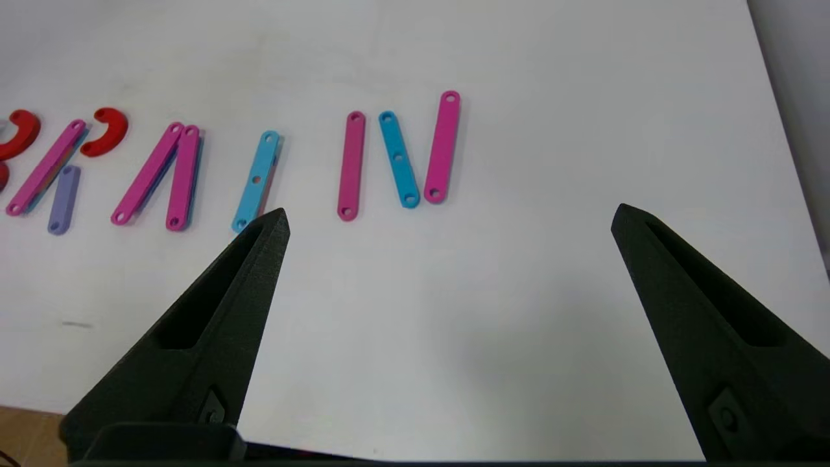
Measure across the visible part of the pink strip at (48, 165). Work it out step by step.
Real size ≈ 12.8 cm
Edge pixels: (12, 215), (83, 120)
Apparent size = √((83 - 12)² + (215 - 120)²) = 119 px
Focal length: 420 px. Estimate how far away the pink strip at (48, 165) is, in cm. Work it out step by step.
Distance from the camera = focal length × real size / apparent size = 420 × 12.8 / 119 = 45.2 cm
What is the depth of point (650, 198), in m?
0.36
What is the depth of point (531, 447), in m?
0.29
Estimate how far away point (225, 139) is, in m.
0.46
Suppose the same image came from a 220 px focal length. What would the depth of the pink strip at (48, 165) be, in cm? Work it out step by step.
Distance from the camera = focal length × real size / apparent size = 220 × 12.8 / 119 = 23.7 cm
